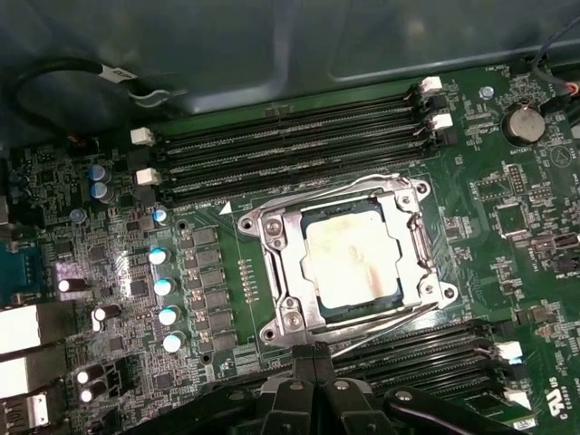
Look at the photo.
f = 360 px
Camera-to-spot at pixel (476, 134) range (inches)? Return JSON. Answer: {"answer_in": 7.8}
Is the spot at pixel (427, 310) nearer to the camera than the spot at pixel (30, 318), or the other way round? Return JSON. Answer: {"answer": "spot at pixel (30, 318)"}
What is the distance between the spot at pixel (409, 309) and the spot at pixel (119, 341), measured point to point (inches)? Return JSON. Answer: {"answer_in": 5.6}
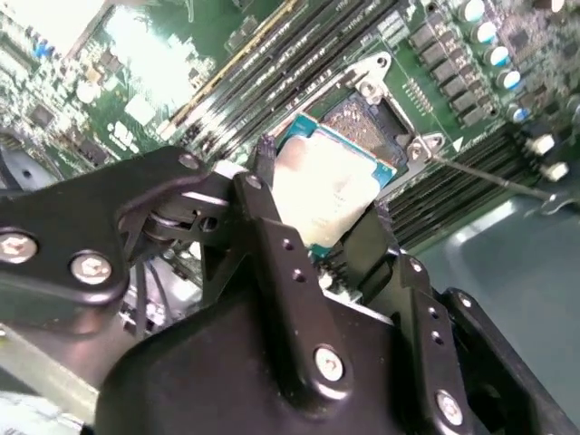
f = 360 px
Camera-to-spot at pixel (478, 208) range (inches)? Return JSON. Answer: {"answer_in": 8.9}
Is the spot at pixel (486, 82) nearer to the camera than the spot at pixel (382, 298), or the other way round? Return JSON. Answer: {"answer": "spot at pixel (382, 298)"}
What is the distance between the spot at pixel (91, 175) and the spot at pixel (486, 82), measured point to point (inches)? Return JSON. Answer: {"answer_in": 7.6}
